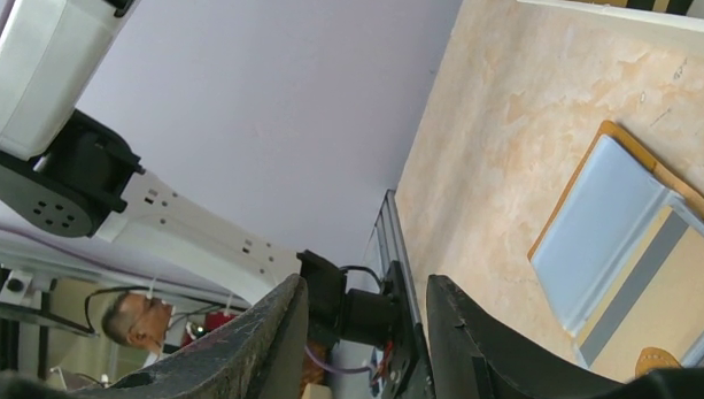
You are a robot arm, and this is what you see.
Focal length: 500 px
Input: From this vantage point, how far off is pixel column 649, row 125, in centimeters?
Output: That's 25.0 centimeters.
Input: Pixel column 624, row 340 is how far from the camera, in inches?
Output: It's about 8.4 inches away.
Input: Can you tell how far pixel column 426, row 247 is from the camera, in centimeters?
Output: I'd say 58.2 centimeters.
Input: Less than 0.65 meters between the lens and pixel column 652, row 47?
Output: yes
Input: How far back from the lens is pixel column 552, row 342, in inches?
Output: I'd estimate 11.3 inches.
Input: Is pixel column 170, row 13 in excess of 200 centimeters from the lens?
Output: no
